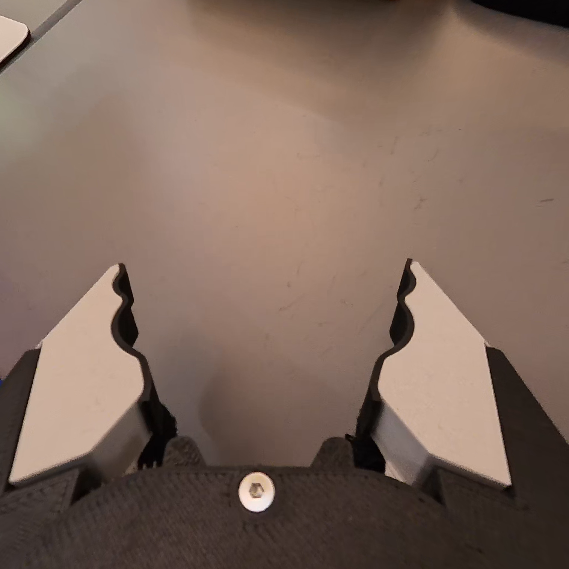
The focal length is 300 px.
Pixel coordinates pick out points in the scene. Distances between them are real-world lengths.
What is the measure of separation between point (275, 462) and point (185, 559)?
105mm

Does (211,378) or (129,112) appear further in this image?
(129,112)

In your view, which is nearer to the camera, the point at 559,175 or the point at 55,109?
the point at 559,175

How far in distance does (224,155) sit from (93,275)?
121 millimetres

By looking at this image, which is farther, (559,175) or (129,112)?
(129,112)

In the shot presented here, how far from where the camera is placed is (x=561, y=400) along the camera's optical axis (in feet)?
0.43

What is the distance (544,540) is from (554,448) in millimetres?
19

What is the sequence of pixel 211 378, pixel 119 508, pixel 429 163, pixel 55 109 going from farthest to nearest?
pixel 55 109
pixel 429 163
pixel 211 378
pixel 119 508

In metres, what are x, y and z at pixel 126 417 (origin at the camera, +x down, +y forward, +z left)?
(0.029, 0.064, 0.035)

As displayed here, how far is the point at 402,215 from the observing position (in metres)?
0.17

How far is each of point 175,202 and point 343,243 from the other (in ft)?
0.38

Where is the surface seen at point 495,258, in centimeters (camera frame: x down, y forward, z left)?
(-1.3, 15.6, -10.3)

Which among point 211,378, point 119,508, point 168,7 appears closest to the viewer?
point 119,508

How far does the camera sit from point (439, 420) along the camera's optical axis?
0.07m

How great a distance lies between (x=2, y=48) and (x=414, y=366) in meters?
0.51

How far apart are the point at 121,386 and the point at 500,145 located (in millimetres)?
218

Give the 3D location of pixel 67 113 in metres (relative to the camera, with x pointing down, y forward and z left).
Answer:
(-0.154, 0.260, 0.197)

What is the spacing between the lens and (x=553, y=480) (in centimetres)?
5.8

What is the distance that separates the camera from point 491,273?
153 millimetres

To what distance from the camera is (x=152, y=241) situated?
0.19 metres

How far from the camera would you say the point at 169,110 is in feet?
0.78

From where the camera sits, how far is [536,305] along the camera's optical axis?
14.5cm

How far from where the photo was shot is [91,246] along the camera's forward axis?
7.90 inches
